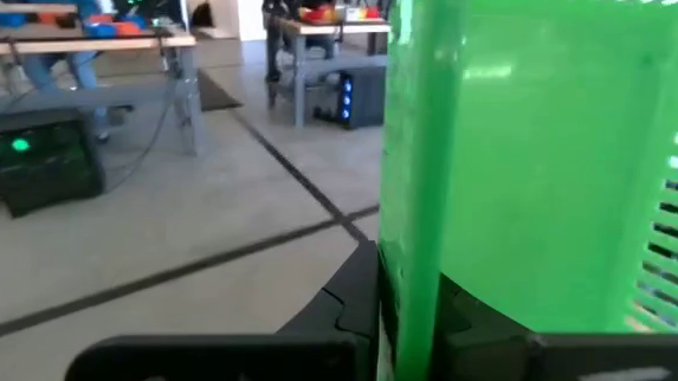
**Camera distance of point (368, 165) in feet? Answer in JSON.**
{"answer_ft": 9.7}

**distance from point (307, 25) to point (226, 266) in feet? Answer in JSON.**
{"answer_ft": 6.8}

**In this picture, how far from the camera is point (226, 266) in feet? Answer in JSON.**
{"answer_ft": 6.2}

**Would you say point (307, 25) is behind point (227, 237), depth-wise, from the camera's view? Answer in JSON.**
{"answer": true}

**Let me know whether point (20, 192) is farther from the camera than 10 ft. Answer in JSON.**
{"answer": false}

